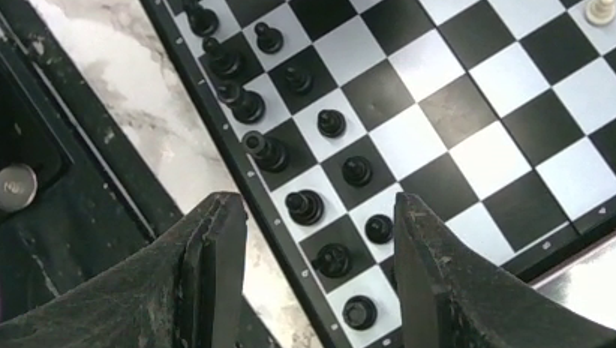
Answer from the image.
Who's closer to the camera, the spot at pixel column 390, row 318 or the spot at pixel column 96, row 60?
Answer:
the spot at pixel column 390, row 318
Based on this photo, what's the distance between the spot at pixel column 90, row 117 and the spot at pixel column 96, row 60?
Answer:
approximately 1.5 inches
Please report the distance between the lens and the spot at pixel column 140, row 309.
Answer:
approximately 3.3 inches
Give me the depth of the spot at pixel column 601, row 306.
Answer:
approximately 12.9 inches
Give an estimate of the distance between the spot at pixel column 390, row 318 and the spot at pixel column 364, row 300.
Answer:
approximately 0.6 inches
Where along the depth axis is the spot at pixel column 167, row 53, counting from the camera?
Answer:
approximately 15.6 inches
